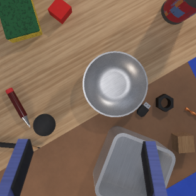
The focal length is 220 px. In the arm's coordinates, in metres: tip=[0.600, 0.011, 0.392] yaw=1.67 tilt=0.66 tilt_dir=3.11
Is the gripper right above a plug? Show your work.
Plug: at (143, 110)
Going straight down, the gripper lands at: (83, 104)
Offset right in the image ≈ 0.125 m
Offset up in the image ≈ -0.011 m
Image right, in the arm's axes = (cos(yaw), sin(yaw)) = (cos(1.67), sin(1.67)) = (-0.099, 0.995)
Image up, in the arm's axes = (-sin(yaw), cos(yaw)) = (-0.995, -0.099)
Move = offset right * image right + offset up * image up = 0.125 * (-0.099, 0.995) + (-0.011) * (-0.995, -0.099) = (-0.001, 0.125) m
Goal = tip + move = (0.600, 0.011) + (-0.001, 0.125) = (0.599, 0.136) m
Length of the move = sqrt((-0.001)^2 + 0.125^2) = 0.125 m
Lined up (within 0.02 m)? 0.125 >= 0.02, so no
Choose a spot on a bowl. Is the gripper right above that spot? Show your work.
Bowl: at (115, 84)
Going straight down, the gripper lands at: (83, 104)
Offset right in the image ≈ 0.065 m
Offset up in the image ≈ 0.042 m
Image right, in the arm's axes = (cos(yaw), sin(yaw)) = (cos(1.67), sin(1.67)) = (-0.099, 0.995)
Image up, in the arm's axes = (-sin(yaw), cos(yaw)) = (-0.995, -0.099)
Move = offset right * image right + offset up * image up = 0.065 * (-0.099, 0.995) + 0.042 * (-0.995, -0.099) = (-0.048, 0.061) m
Goal = tip + move = (0.600, 0.011) + (-0.048, 0.061) = (0.552, 0.072) m
Length of the move = sqrt((-0.048)^2 + 0.061^2) = 0.078 m
Lined up (within 0.02 m)? 0.078 >= 0.02, so no
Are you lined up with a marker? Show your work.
Marker: at (17, 105)
Going straight down, the gripper lands at: (83, 104)
Offset right in the image ≈ -0.128 m
Offset up in the image ≈ -0.003 m
Image right, in the arm's axes = (cos(yaw), sin(yaw)) = (cos(1.67), sin(1.67)) = (-0.099, 0.995)
Image up, in the arm's axes = (-sin(yaw), cos(yaw)) = (-0.995, -0.099)
Move = offset right * image right + offset up * image up = -0.128 * (-0.099, 0.995) + (-0.003) * (-0.995, -0.099) = (0.016, -0.127) m
Goal = tip + move = (0.600, 0.011) + (0.016, -0.127) = (0.616, -0.116) m
Length of the move = sqrt(0.016^2 + (-0.127)^2) = 0.128 m
Lined up (within 0.02 m)? 0.128 >= 0.02, so no
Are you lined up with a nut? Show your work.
Nut: at (169, 104)
Going straight down, the gripper lands at: (83, 104)
Offset right in the image ≈ 0.180 m
Offset up in the image ≈ 0.000 m
Image right, in the arm's axes = (cos(yaw), sin(yaw)) = (cos(1.67), sin(1.67)) = (-0.099, 0.995)
Image up, in the arm's axes = (-sin(yaw), cos(yaw)) = (-0.995, -0.099)
Move = offset right * image right + offset up * image up = 0.180 * (-0.099, 0.995) + 0.000 * (-0.995, -0.099) = (-0.018, 0.179) m
Goal = tip + move = (0.600, 0.011) + (-0.018, 0.179) = (0.582, 0.190) m
Length of the move = sqrt((-0.018)^2 + 0.179^2) = 0.180 m
Lined up (within 0.02 m)? 0.180 >= 0.02, so no
